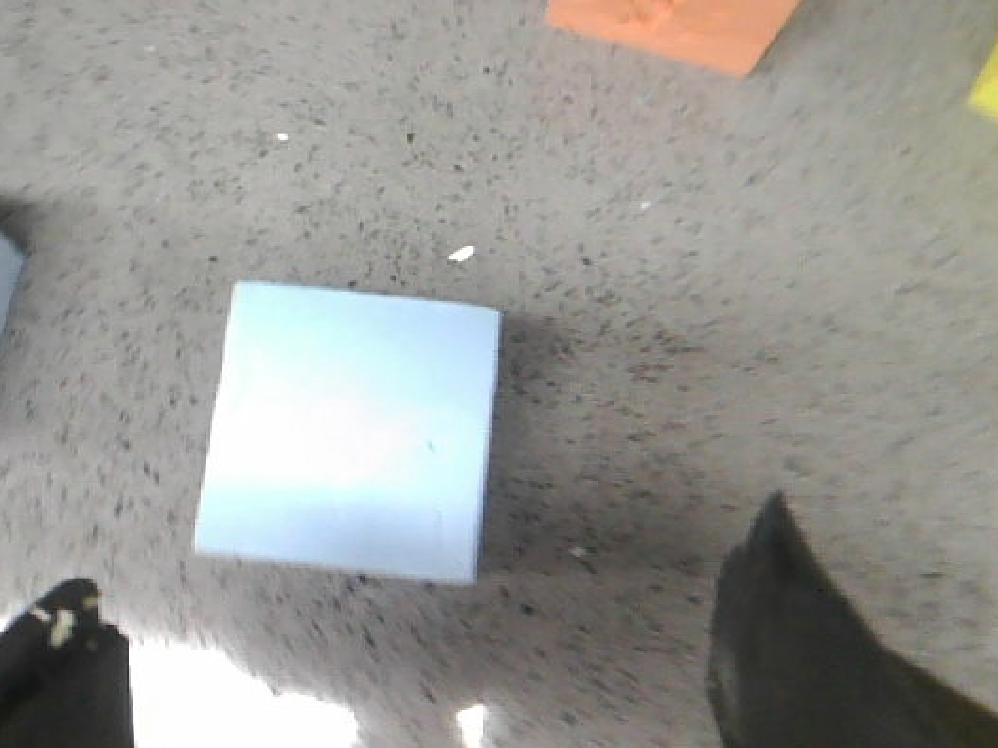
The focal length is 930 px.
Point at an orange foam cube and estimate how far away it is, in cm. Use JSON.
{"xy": [711, 10], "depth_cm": 24.2}
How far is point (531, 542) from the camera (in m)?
0.249
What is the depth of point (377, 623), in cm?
24.5
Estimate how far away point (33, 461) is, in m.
0.252
